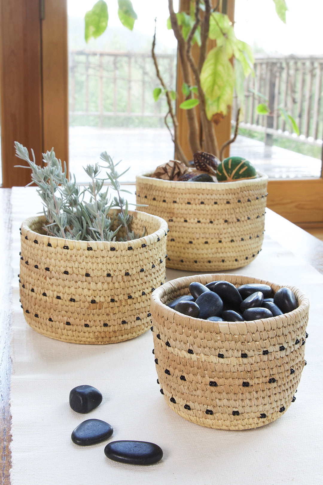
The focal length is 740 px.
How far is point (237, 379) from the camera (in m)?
0.763
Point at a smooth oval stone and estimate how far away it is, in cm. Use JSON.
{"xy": [133, 452], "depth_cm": 74.6}
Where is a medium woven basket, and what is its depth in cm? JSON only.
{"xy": [227, 359], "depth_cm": 75.9}
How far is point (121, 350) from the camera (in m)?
0.966
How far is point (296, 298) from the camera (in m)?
0.823
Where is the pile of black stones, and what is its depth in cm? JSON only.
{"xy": [234, 302], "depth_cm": 83.5}
